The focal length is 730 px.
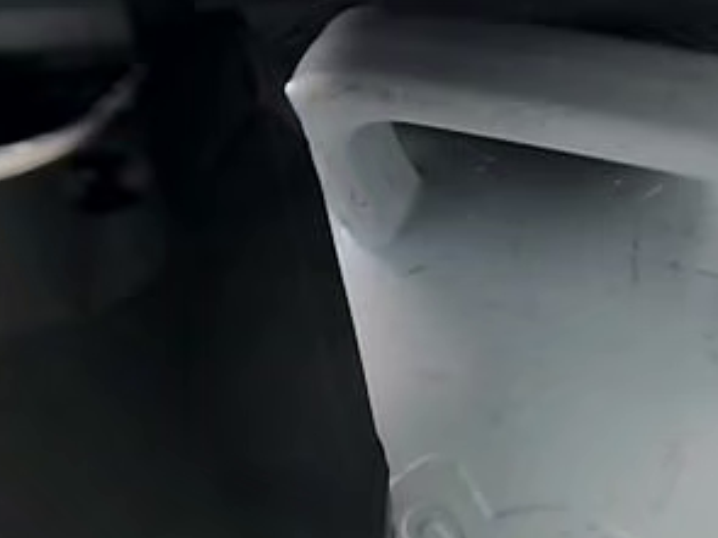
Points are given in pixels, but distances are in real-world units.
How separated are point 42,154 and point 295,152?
0.066ft

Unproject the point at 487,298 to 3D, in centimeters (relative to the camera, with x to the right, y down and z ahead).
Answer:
(1.7, 0.4, 9.7)

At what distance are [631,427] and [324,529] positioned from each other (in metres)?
0.042

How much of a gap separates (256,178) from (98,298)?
1.4 cm

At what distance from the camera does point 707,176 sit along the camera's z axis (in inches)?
2.83

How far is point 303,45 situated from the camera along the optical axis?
0.073m

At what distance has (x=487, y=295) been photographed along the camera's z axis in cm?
9.7

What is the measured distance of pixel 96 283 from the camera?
0.054 meters

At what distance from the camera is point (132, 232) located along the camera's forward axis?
0.054 metres

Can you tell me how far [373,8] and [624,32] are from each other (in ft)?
0.084

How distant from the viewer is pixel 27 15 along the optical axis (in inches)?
2.14

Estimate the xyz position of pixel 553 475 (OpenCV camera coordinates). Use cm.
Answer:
(2.5, 2.6, 9.1)

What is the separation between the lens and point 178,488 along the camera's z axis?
6.2cm

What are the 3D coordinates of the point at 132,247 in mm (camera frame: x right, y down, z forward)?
(-15, -1, 54)

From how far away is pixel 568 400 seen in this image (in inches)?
3.62

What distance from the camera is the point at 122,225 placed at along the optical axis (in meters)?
0.053

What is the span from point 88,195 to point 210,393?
0.018m

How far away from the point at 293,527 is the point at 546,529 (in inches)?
1.49
